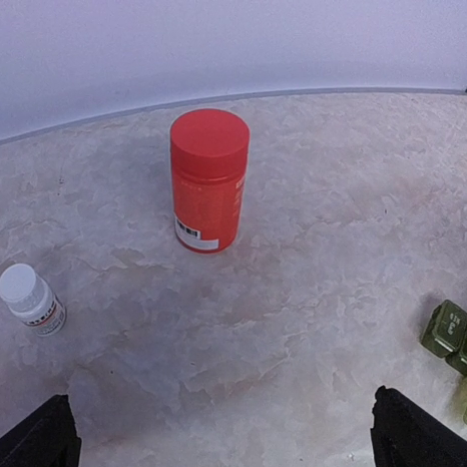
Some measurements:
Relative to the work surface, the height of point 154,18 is 10.4 cm.
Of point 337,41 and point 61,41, point 337,41 is lower.
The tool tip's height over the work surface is 13.9 cm.
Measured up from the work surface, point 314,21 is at 9.4 cm.
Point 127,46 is 7.3 cm above the work surface.
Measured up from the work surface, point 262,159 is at 0.0 cm.
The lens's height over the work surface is 24.5 cm.
